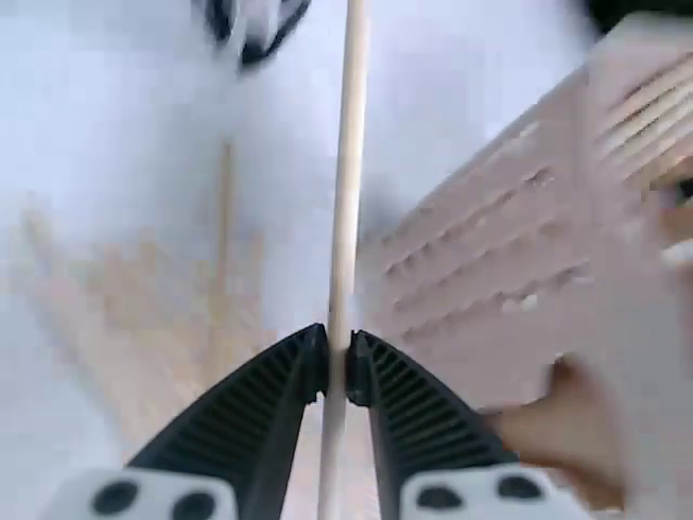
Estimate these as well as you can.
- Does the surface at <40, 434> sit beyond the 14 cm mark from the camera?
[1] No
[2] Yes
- 2
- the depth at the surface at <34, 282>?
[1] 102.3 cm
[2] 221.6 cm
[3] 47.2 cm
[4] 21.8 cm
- 4
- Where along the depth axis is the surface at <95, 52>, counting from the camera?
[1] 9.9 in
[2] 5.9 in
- 1
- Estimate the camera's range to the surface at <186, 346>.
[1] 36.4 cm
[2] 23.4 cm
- 2
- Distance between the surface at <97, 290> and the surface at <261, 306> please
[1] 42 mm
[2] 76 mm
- 2
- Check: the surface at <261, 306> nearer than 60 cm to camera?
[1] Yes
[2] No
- 1
